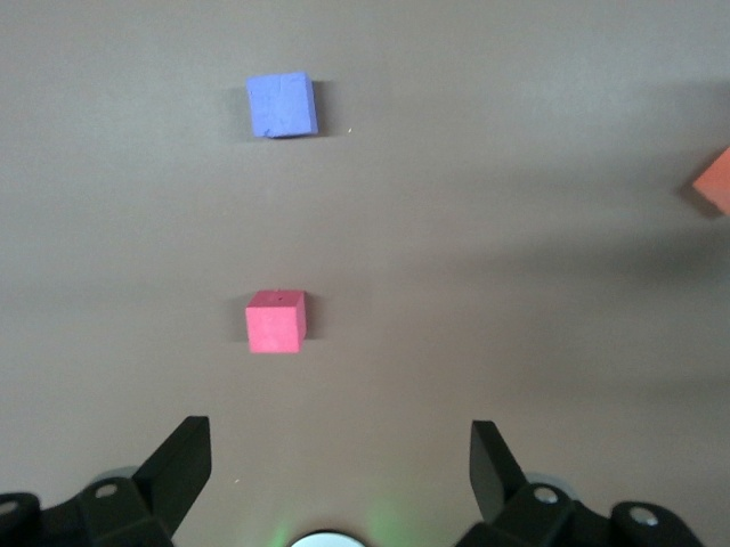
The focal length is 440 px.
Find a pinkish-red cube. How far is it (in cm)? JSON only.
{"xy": [274, 321], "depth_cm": 52.4}
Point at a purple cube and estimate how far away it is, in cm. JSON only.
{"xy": [281, 105], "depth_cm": 45.3}
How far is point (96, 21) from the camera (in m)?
0.485
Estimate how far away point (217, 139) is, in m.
0.520
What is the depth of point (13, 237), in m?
0.557
